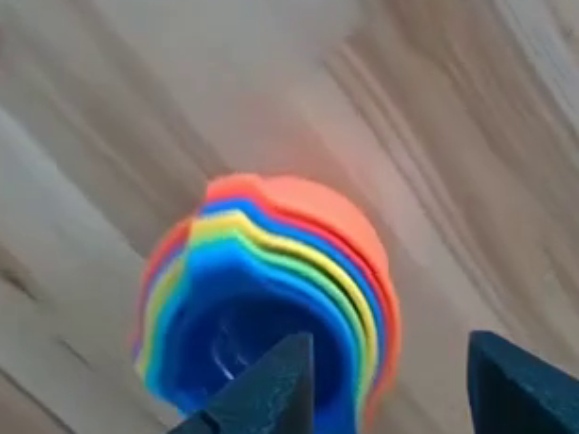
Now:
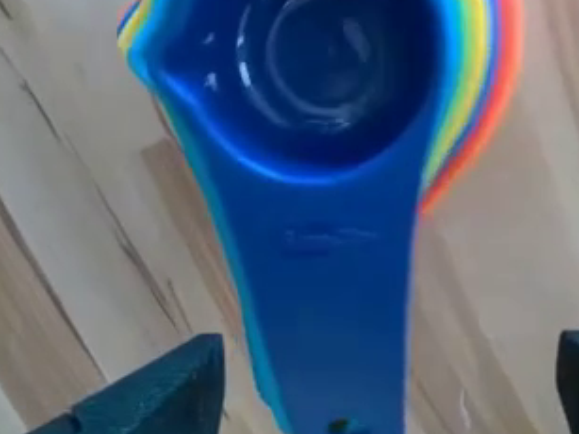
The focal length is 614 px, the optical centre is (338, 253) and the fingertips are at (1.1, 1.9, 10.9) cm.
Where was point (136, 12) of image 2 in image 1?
[142, 351]
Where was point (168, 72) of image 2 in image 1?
[176, 391]
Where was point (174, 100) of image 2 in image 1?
[184, 407]
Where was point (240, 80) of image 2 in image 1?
[222, 380]
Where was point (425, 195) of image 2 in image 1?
[362, 412]
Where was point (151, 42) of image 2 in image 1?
[160, 377]
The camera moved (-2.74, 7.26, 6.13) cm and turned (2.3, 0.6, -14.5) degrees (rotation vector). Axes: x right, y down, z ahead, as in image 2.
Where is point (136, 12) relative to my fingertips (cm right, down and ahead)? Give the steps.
Same point in image 1: (142, 351)
Lens distortion: small
Corrected for the turn = (142, 351) rotated by (-2.3, -0.6, 14.5) degrees = (112, 323)
Shift in y = 323 - 12 = 311 px
Pixels from centre = 323 - 253 = 70 px
Depth = (focal length * move down - pixels from centre * move ahead) / shift = (614 * 7.26 - 70 * 6.13) / 311 = (4457.64 - 429.1) / 311 = 4028.54 / 311 = 13.0 cm
Right of the camera = (x - centre x) * depth / focal length = (136 - 338) * 13.0 / 614 = -4.3 cm
Down from the camera = (y - centre y) * depth / focal length = (12 - 253) * 13.0 / 614 = -5.1 cm
From the fingertips = (right, down, depth) - fingertips = (-4.3, -5.1, 13.0) - (1.1, 1.9, 10.9) = (-5.4, -7.0, 2.1) cm
Between the fingers? no
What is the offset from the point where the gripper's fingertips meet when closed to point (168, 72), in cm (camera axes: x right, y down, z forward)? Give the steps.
Same point in image 1: (176, 391)
Lens distortion: small
Corrected for the turn = (176, 391) rotated by (-2.3, -0.6, 14.5) degrees = (135, 371)
Shift in y = 371 - 72 = 299 px
Pixels from centre = 371 - 253 = 118 px
Depth = (focal length * move down - pixels from centre * move ahead) / shift = (614 * 7.26 - 118 * 6.13) / 299 = (4457.64 - 723.34) / 299 = 3734.3 / 299 = 12.5 cm
Right of the camera = (x - centre x) * depth / focal length = (168 - 338) * 12.5 / 614 = -3.5 cm
Down from the camera = (y - centre y) * depth / focal length = (72 - 253) * 12.5 / 614 = -3.7 cm
From the fingertips = (right, down, depth) - fingertips = (-3.5, -3.7, 12.5) - (1.1, 1.9, 10.9) = (-4.6, -5.6, 1.6) cm
Between the fingers? no
